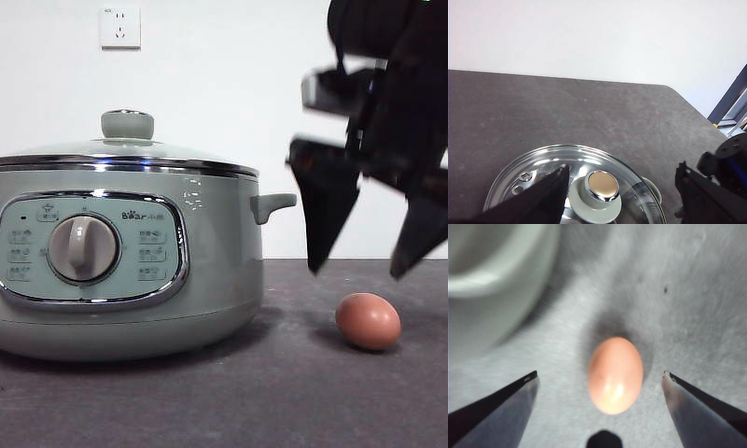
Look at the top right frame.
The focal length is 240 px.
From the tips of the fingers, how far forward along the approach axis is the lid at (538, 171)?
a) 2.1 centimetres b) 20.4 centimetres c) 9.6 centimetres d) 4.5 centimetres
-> b
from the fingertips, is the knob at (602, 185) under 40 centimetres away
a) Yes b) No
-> a
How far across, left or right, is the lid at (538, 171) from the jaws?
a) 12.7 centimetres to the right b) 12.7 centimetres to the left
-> b
